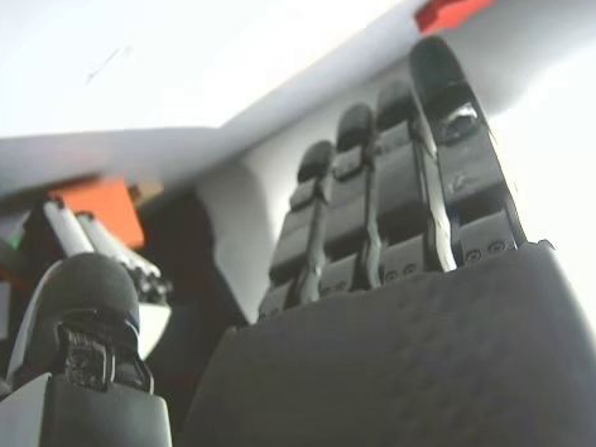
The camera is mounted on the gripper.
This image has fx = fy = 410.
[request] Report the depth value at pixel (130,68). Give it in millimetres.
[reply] 207 millimetres
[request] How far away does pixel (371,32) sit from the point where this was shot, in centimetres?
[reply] 30.7 centimetres
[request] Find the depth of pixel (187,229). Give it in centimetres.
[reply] 65.3 centimetres
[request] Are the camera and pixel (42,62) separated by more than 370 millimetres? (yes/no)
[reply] No
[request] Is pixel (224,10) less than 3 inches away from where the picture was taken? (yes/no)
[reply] No
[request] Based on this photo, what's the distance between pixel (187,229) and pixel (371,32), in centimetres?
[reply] 44.0 centimetres
